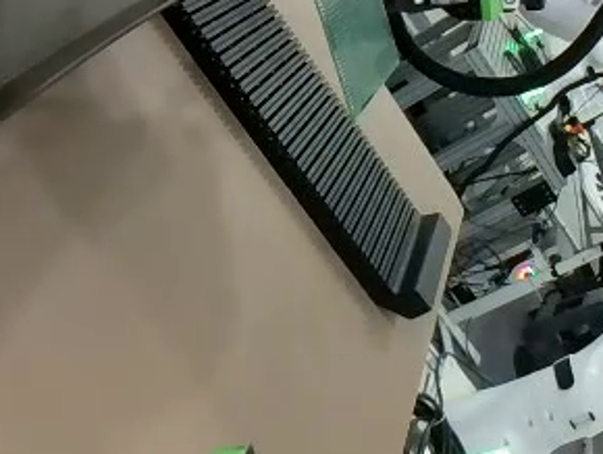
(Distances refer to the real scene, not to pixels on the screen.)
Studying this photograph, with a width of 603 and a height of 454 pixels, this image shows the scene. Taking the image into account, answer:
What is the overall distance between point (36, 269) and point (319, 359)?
0.941 feet

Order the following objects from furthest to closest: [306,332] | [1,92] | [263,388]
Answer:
1. [306,332]
2. [263,388]
3. [1,92]

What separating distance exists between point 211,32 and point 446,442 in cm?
61.8

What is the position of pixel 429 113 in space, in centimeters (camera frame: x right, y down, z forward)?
(46.8, -42.0, 273.8)

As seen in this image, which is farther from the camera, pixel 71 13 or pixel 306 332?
pixel 306 332

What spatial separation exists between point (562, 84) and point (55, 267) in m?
2.245

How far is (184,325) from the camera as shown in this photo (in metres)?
0.545

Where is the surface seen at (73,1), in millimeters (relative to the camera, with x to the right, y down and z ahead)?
(-174, -168, 534)

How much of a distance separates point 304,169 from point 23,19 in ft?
1.098

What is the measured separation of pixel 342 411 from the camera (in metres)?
0.654

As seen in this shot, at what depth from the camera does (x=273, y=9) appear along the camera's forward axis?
848 mm

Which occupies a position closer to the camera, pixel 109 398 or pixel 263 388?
pixel 109 398

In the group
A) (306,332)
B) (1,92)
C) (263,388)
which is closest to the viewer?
(1,92)

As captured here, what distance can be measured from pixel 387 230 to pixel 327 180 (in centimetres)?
9.8

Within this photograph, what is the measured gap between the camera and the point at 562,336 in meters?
3.315

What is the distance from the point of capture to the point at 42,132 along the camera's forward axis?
51.4 centimetres

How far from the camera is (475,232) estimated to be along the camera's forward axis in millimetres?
2888

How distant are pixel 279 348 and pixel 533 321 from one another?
3.008 meters

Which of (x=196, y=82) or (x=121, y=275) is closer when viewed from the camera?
(x=121, y=275)

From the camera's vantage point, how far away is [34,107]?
51.6 centimetres

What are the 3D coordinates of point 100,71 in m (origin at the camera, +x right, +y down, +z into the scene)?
(-0.165, -0.125, 0.594)

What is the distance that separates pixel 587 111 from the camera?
8.788ft

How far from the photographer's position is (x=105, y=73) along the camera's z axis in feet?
1.953
